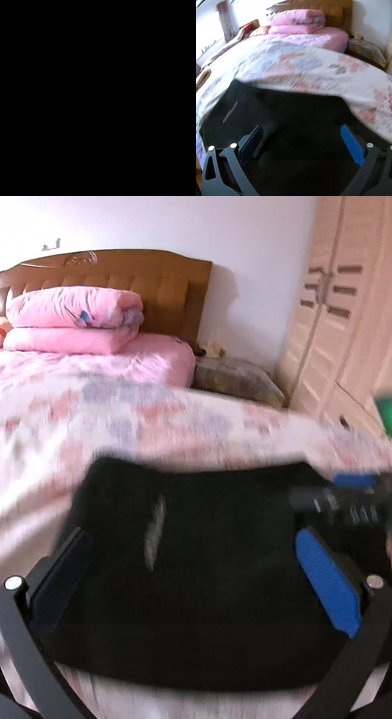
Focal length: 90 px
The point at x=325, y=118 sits 14.4 cm from the camera.
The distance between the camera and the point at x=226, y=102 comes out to 20.7 cm.
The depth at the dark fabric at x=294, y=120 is 15.4 cm.
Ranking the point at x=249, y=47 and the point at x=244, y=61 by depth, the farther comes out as the point at x=249, y=47.
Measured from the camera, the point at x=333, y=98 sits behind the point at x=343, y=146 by 3.7 cm.
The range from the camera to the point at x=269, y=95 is 19.2 cm.
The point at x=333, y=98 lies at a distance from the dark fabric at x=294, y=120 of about 7.8 cm.
